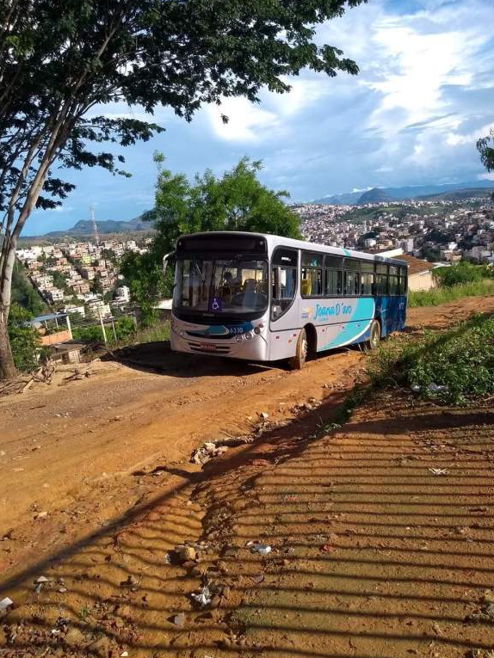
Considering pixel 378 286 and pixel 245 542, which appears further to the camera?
pixel 378 286

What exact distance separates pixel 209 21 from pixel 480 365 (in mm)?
9249

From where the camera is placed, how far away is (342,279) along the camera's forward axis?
1343 centimetres

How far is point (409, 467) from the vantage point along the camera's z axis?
4.44m

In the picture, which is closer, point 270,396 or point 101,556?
point 101,556

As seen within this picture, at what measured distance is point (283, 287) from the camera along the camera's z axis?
10.5m

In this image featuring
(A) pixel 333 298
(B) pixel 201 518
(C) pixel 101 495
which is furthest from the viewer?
(A) pixel 333 298

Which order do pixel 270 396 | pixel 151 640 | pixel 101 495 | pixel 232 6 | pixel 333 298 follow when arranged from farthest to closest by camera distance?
pixel 333 298 → pixel 232 6 → pixel 270 396 → pixel 101 495 → pixel 151 640

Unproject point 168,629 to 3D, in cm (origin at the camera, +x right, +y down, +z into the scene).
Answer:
(-46, 174, 296)

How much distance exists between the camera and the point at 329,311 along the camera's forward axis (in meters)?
12.8

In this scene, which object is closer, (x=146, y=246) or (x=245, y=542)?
(x=245, y=542)

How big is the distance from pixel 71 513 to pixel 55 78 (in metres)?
9.88

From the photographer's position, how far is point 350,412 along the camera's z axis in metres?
6.60

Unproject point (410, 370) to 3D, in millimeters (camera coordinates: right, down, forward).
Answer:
(2187, 552, 6904)

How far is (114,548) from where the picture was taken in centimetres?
390

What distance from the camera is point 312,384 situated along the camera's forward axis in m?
9.93

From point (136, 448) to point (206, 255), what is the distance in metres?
5.12

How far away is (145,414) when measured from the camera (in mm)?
7883

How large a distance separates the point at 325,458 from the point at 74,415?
465 cm

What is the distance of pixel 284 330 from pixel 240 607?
802 centimetres

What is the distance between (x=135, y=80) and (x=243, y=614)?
12785 mm

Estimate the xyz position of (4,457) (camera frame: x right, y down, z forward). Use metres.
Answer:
(-3.00, 1.59, 6.34)

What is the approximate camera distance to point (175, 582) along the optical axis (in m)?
3.43
